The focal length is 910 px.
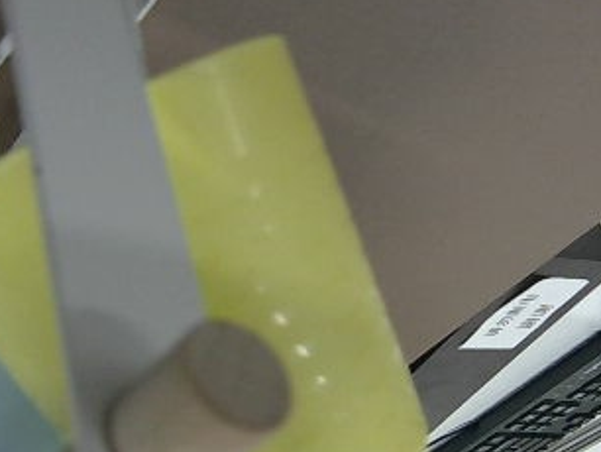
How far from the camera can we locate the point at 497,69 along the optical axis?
1.077 ft

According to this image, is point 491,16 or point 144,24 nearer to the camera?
point 144,24

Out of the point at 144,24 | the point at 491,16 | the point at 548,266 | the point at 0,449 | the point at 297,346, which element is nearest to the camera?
the point at 297,346

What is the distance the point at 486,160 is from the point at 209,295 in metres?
0.246

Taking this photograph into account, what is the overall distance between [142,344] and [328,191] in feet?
0.221

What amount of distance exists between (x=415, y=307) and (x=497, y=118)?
0.435ft

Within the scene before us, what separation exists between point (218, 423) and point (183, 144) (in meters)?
0.065

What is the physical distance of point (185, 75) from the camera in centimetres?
14.3

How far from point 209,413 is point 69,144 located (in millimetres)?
45

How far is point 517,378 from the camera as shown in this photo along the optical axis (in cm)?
83.1

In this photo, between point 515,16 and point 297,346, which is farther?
point 515,16

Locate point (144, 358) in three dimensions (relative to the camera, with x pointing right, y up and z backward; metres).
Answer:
(-0.017, -0.015, -0.099)

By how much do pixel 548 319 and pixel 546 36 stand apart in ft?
1.025

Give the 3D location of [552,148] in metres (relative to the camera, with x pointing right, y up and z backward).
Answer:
(0.105, 0.032, -0.377)

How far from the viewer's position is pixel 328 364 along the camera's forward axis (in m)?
0.152

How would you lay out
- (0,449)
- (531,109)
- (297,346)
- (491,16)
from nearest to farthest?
(297,346) < (0,449) < (491,16) < (531,109)

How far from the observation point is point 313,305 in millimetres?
152

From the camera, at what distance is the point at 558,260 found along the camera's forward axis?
53.2 cm

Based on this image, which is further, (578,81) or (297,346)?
(578,81)

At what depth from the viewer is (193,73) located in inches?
5.64

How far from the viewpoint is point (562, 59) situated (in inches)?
13.14

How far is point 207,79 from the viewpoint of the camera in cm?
14.4

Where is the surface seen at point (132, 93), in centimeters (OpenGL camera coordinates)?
(-2.3, 1.8, -12.8)
